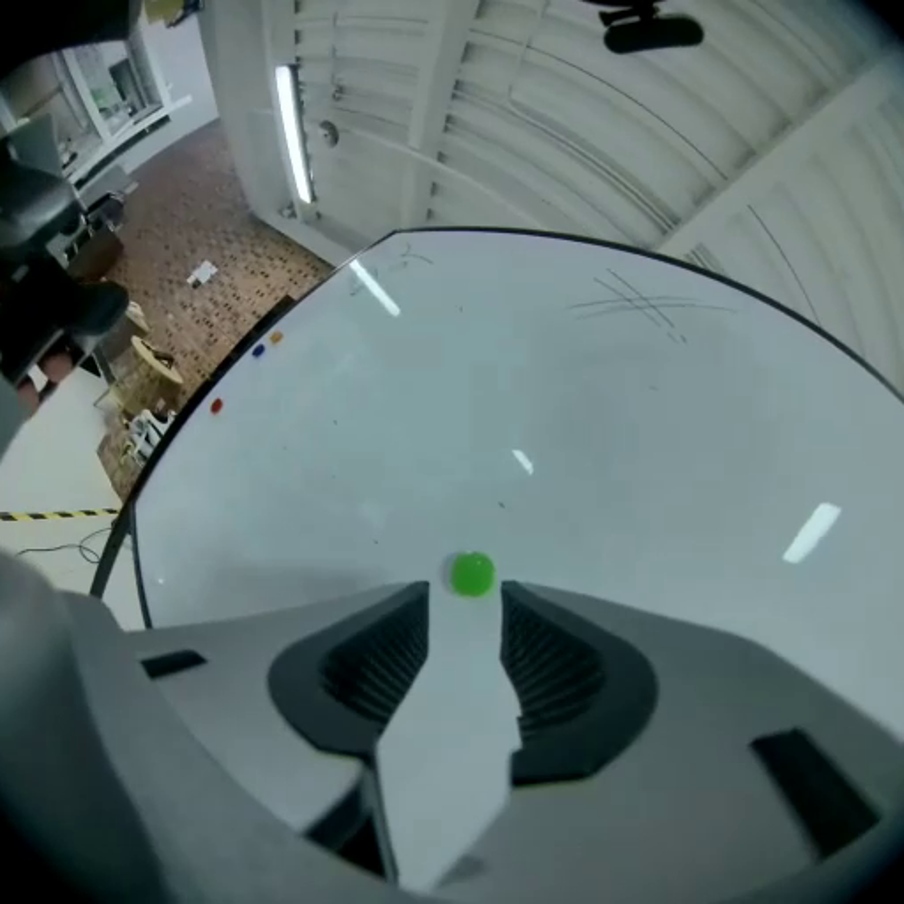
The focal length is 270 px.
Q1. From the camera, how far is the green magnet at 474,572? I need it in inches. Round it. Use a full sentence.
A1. From the lens, the green magnet at 474,572 is about 7 in away.

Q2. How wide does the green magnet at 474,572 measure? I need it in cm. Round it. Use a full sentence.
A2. A grasp on the green magnet at 474,572 requires a jaw opening of about 3 cm.

